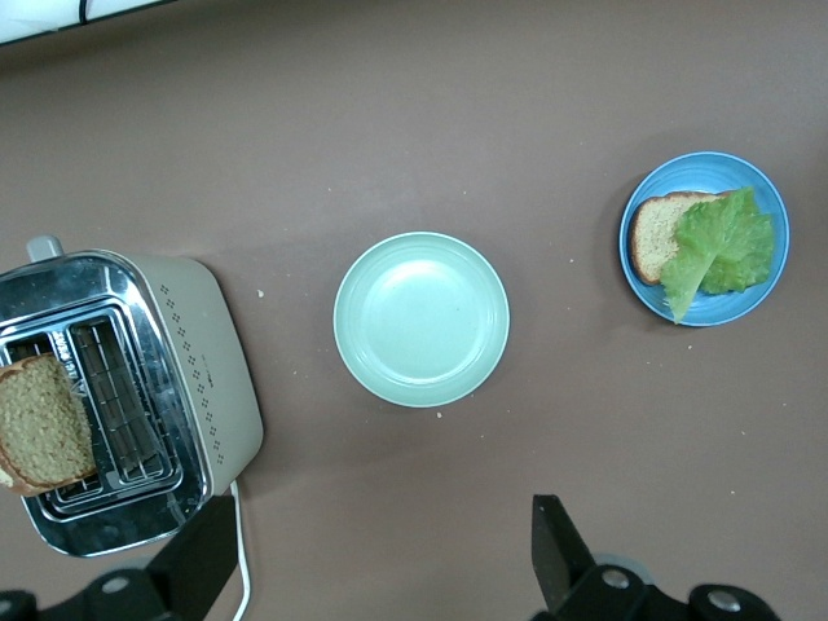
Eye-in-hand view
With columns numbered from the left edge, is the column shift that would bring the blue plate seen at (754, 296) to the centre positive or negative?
negative
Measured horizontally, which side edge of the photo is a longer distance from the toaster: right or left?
right
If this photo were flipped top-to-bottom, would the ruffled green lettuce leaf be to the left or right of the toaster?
right
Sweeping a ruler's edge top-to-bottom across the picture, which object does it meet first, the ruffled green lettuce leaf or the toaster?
the ruffled green lettuce leaf
